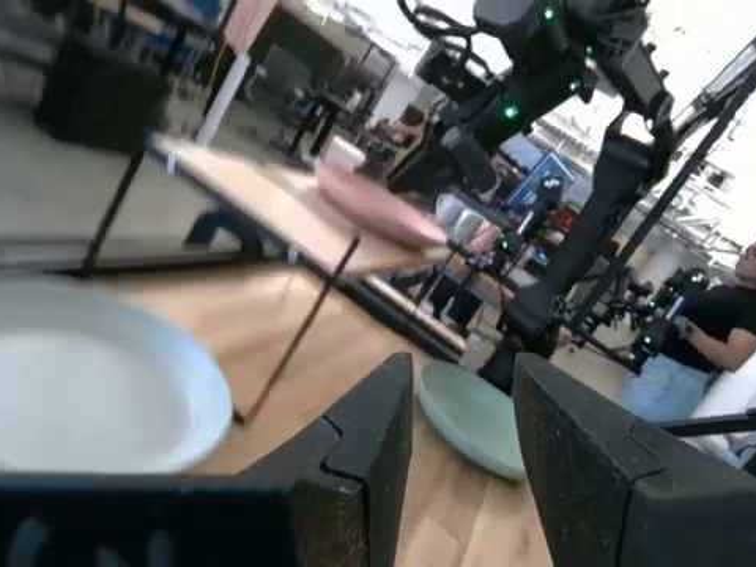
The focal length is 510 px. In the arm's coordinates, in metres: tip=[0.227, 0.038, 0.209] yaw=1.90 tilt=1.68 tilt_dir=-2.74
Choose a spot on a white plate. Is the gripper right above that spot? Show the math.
White plate: at (68, 386)
Spot straight below the gripper: below the image
Error right in the image ≈ -0.165 m
Error up in the image ≈ 0.215 m
Image right, in the arm's axes = (cos(yaw), sin(yaw)) = (cos(1.90), sin(1.90)) = (-0.323, 0.946)
Image up, in the arm's axes = (-sin(yaw), cos(yaw)) = (-0.946, -0.323)
Move = error right · image right + error up · image up = -0.165 · (-0.323, 0.946) + 0.215 · (-0.946, -0.323) = (-0.150, -0.226) m
Target = tip + move = (0.227, 0.038) + (-0.150, -0.226) = (0.077, -0.188) m
Length of the move = √((-0.150)² + (-0.226)²) = 0.271 m
Lined up (within 0.02 m)? 0.271 ≥ 0.02, so no
